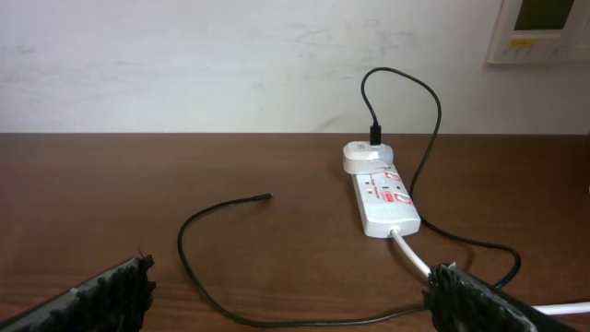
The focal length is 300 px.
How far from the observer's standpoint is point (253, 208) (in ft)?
1.317

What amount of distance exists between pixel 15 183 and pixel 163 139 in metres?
0.240

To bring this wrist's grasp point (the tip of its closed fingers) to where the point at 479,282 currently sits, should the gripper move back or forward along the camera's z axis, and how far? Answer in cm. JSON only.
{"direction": "back", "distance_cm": 1.9}

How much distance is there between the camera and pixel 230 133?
63.1 centimetres

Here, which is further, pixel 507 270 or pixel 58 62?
pixel 58 62

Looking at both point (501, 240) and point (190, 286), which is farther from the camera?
point (501, 240)

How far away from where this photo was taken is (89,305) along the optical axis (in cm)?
6.8

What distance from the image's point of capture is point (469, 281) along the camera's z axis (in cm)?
7.7

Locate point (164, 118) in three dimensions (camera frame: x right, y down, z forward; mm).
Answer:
(-268, -99, 626)

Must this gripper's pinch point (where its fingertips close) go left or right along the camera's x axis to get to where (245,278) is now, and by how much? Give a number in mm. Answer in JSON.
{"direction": "left", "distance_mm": 47}

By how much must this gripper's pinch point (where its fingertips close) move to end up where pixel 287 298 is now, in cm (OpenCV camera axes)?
(-0.5, 9.0, 18.6)

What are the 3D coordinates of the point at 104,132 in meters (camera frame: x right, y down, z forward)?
(-0.410, -0.072, 0.649)

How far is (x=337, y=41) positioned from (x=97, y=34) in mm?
445

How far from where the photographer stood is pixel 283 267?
0.313 m

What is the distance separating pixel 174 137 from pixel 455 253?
53.1 centimetres

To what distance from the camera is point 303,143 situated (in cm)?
57.6

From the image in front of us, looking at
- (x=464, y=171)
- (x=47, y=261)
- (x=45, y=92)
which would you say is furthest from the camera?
(x=45, y=92)

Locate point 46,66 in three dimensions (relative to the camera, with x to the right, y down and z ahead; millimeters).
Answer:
(-487, -195, 587)

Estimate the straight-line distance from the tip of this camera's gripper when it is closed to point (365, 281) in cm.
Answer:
22.8

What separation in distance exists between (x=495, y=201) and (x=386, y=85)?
27.5 centimetres

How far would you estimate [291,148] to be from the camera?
561 mm

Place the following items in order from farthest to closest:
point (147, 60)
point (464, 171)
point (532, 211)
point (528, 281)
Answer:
point (147, 60) → point (464, 171) → point (532, 211) → point (528, 281)

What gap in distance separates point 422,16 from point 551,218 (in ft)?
1.186

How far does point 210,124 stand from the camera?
628mm

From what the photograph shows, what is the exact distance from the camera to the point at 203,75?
578 mm

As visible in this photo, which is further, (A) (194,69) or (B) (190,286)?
(A) (194,69)

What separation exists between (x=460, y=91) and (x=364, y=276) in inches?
17.13
